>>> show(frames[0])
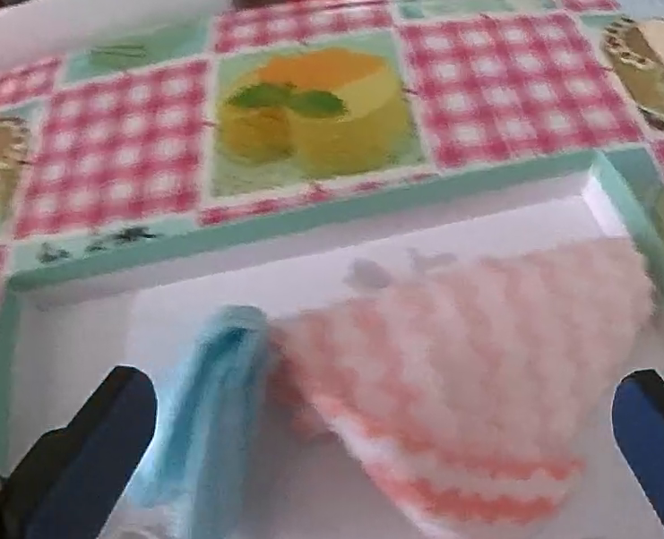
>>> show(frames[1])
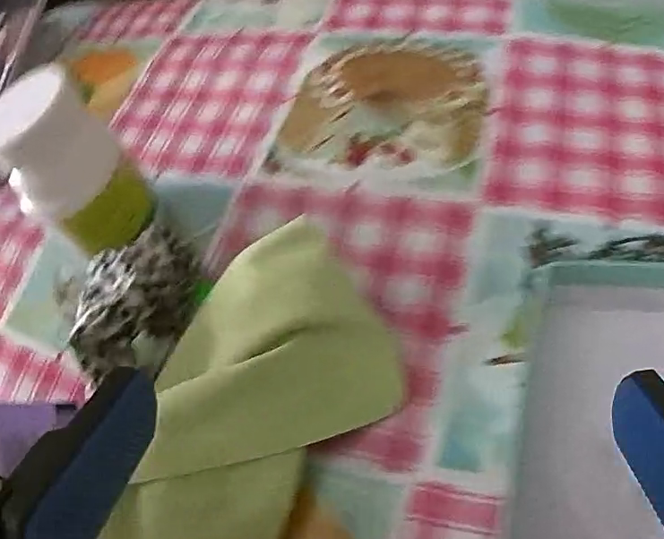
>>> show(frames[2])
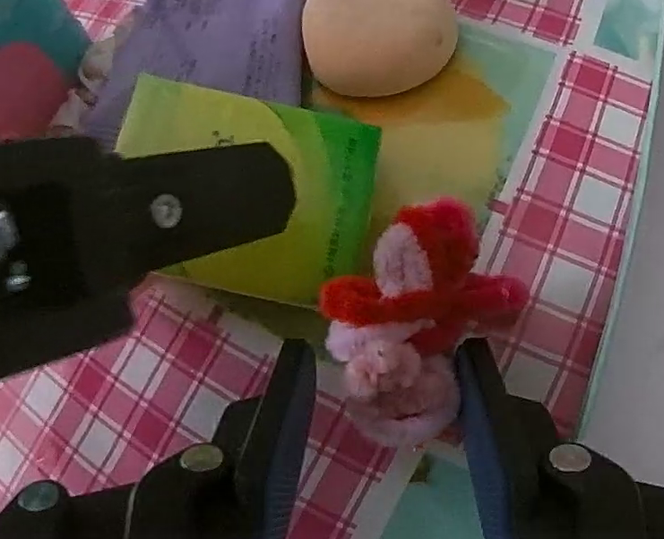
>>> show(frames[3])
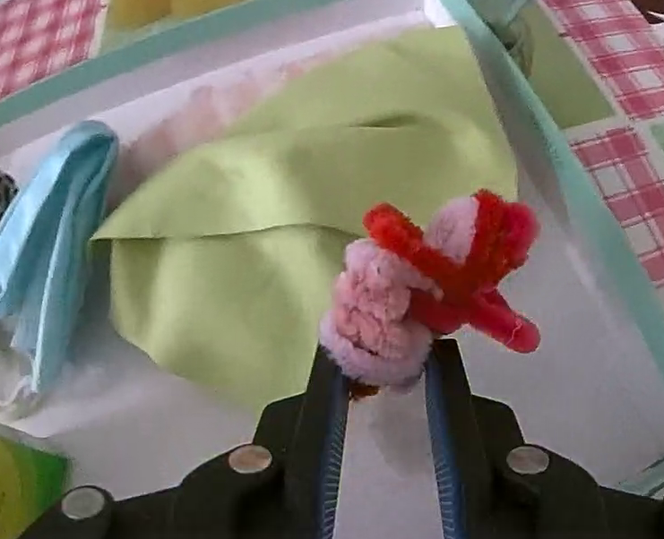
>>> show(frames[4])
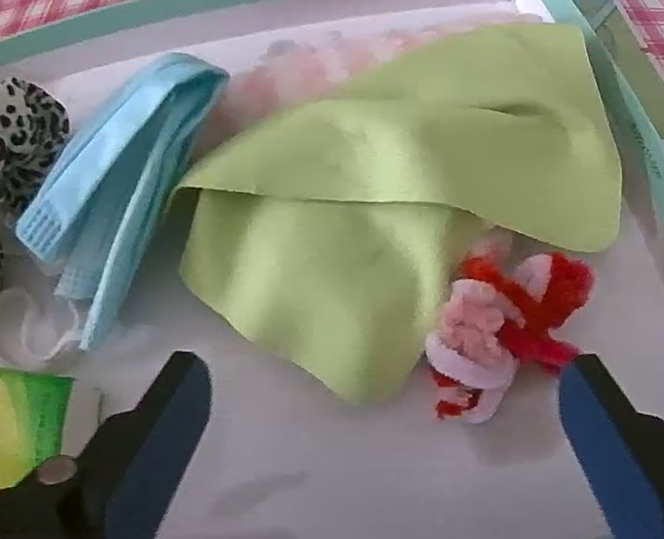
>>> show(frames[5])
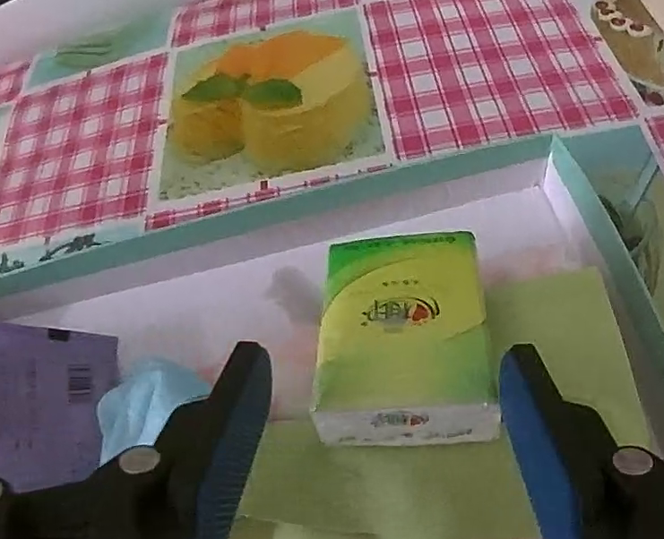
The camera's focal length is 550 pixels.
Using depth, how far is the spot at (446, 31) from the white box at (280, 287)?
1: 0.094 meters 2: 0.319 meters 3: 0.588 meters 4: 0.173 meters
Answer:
4
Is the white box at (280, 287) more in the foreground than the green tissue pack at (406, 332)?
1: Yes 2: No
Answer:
2
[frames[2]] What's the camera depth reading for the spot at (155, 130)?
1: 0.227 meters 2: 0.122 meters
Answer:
2
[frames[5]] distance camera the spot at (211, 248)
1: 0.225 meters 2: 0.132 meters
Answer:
1
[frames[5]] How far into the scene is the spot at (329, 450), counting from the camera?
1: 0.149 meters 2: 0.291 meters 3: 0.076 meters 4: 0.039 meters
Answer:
1
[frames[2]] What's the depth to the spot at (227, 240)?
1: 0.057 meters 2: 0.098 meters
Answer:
2
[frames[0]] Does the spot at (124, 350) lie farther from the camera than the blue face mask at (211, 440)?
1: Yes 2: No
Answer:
1
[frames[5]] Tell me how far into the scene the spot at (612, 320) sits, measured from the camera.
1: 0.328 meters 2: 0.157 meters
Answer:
2
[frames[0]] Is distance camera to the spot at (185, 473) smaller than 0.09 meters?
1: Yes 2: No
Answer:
2
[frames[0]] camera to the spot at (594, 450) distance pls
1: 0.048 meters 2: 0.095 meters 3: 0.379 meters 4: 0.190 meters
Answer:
4
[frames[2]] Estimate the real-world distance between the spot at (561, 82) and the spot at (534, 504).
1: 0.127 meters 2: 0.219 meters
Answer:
1
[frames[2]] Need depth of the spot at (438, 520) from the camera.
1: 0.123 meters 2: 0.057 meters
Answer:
1
